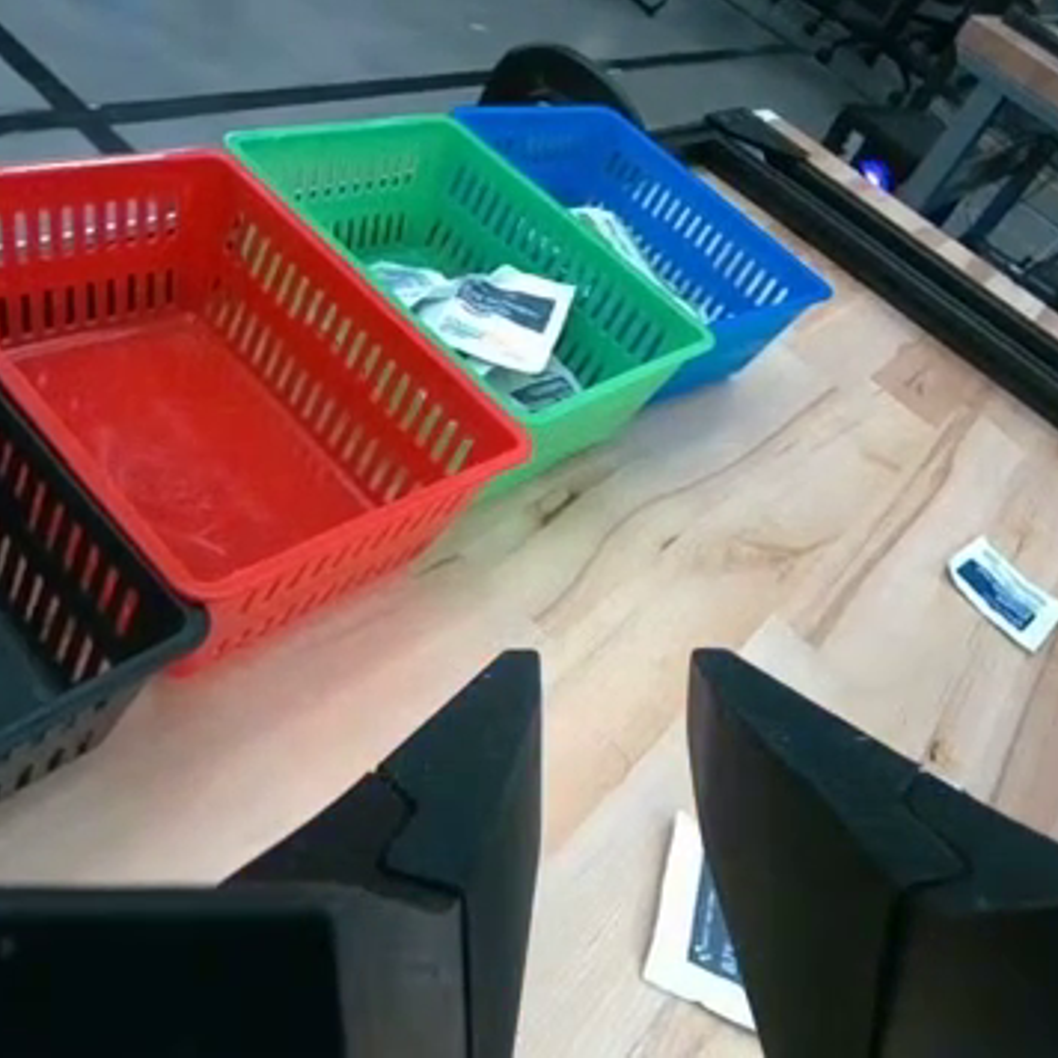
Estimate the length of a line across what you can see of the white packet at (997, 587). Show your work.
Real size: about 5.1 cm
Edges: (954, 554), (1050, 629)
Apparent size = sqrt((1050 - 954)^2 + (629 - 554)^2) = 122 px
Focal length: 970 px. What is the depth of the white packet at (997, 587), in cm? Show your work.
Distance from the camera = focal length * real size / apparent size = 970 * 5.1 / 122 = 40.5 cm
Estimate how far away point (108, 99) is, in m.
2.03
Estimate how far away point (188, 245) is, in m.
0.32
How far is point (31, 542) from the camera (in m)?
0.22
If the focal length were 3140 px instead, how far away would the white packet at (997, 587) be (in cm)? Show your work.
Distance from the camera = focal length * real size / apparent size = 3140 * 5.1 / 122 = 131.3 cm
